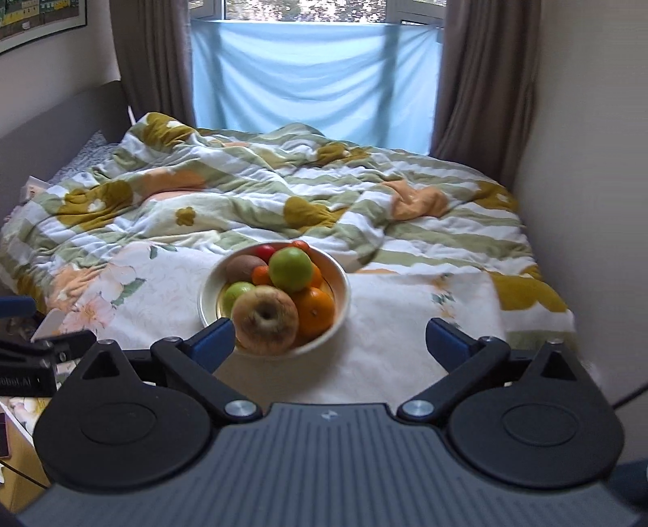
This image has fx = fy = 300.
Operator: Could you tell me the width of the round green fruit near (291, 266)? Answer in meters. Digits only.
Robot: 0.050
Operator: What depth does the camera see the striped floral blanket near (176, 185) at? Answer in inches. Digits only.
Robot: 36.4
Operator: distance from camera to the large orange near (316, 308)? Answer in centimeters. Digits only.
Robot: 33.5
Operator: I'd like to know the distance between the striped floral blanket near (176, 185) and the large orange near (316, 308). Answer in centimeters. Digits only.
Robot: 82.4
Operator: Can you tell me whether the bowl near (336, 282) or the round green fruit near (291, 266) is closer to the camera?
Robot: round green fruit
